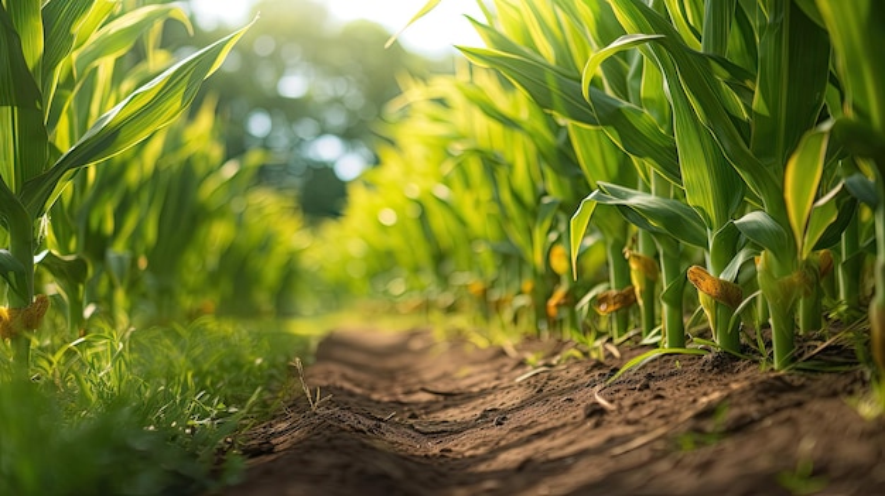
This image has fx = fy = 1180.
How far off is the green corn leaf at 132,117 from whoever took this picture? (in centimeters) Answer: Estimated at 194 cm.
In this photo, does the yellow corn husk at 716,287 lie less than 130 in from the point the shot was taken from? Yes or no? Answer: yes
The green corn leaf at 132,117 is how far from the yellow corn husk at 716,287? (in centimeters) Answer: Somewhere around 98 cm.
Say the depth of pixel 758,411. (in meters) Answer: The camera is 1.54 m from pixel 758,411.
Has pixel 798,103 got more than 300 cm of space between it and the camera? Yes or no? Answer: no
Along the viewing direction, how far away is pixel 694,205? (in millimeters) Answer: Maybe 1886 mm.
